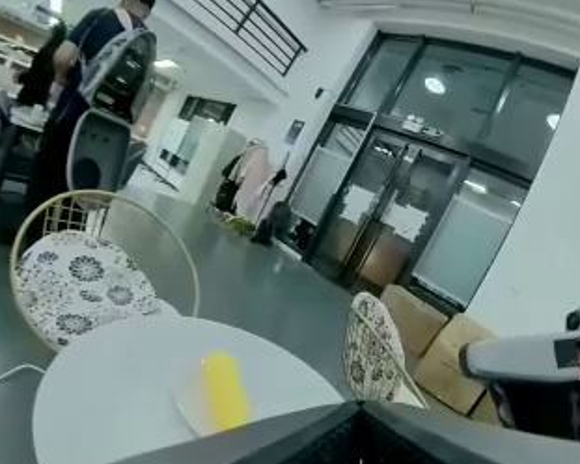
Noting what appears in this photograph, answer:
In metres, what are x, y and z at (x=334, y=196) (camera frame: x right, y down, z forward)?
(0.671, -0.551, 4.287)

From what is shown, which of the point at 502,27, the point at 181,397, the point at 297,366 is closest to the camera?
the point at 181,397

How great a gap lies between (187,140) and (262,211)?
2918 mm

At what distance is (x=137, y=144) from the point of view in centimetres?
226.4

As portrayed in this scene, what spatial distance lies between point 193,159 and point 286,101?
6.489 feet

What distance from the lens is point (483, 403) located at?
1.67 m

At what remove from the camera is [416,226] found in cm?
354.1

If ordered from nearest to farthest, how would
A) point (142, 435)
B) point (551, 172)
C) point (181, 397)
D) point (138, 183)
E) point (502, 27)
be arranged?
point (142, 435) < point (181, 397) < point (551, 172) < point (502, 27) < point (138, 183)

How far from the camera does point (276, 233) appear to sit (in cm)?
448.5

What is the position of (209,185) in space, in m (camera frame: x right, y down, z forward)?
(-1.397, -0.813, 4.995)

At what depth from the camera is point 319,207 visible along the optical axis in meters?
4.45

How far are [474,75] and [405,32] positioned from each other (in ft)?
4.98

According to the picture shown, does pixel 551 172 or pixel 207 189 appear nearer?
pixel 551 172

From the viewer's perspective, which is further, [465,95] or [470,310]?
[465,95]

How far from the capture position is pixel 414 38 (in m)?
4.17

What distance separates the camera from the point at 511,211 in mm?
2851

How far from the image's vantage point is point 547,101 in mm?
2746

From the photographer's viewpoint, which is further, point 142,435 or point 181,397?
point 181,397

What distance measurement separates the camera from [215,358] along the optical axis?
1.377 ft

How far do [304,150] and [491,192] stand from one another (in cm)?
296.8

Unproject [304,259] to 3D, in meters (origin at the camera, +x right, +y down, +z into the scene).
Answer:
(0.223, 0.428, 4.340)

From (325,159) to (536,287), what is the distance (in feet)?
11.81

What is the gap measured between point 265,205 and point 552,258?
3.93m
